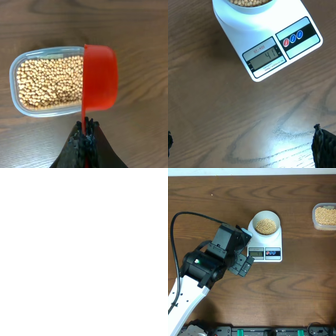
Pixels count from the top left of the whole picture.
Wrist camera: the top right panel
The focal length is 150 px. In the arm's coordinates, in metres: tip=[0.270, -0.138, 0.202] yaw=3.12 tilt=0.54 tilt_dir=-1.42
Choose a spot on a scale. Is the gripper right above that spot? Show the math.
Scale: at (267, 32)
Spot straight below the gripper: (252, 109)
Error right in the picture ≈ 0.029 m
Error up in the picture ≈ 0.144 m
Picture right, in the arm's axes = (cos(yaw), sin(yaw)) = (cos(3.12), sin(3.12)) = (-1.000, 0.022)
Picture up, in the arm's axes = (-sin(yaw), cos(yaw)) = (-0.022, -1.000)
Move = error right * picture right + error up * picture up = 0.029 * (-1.000, 0.022) + 0.144 * (-0.022, -1.000) = (-0.032, -0.143) m
New position = tip + move = (0.270, -0.138) + (-0.032, -0.143) = (0.238, -0.281) m
Length of the move = sqrt((-0.032)^2 + (-0.143)^2) = 0.147 m
Lined up (within 0.02 m)? 0.147 >= 0.02, so no
